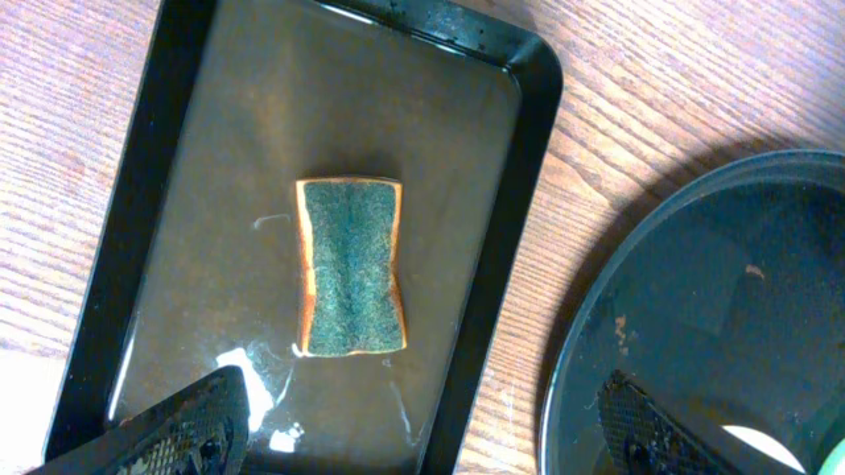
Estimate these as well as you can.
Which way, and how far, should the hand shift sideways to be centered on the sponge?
left by 3.7 centimetres
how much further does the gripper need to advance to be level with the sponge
12.3 centimetres
